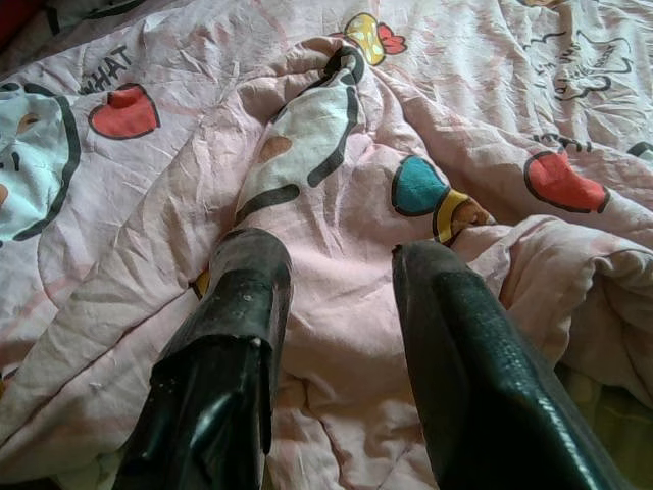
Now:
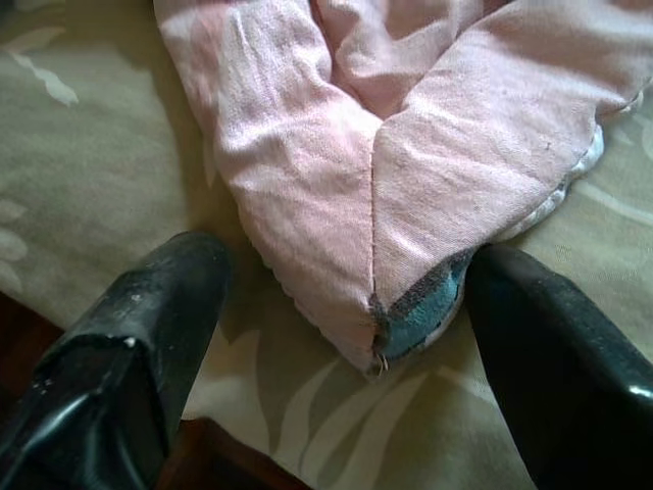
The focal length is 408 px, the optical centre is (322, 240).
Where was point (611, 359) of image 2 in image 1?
on the gripper
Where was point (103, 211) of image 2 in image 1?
out of view
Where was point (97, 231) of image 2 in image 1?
out of view
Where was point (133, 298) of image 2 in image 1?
on the gripper
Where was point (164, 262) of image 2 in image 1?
on the gripper
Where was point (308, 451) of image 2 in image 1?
out of view
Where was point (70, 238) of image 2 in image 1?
out of view
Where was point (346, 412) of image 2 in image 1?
out of view
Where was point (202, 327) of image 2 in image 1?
on the gripper
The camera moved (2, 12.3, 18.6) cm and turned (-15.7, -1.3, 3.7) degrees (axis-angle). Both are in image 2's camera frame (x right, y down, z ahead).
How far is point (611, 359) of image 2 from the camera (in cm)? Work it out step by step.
Match in image 1: it moves with the camera, so can't triangulate
Estimated depth ≈ 5.8 cm
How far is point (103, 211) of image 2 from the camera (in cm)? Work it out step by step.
Match in image 1: out of view, so can't triangulate
Estimated depth ≈ 12.1 cm
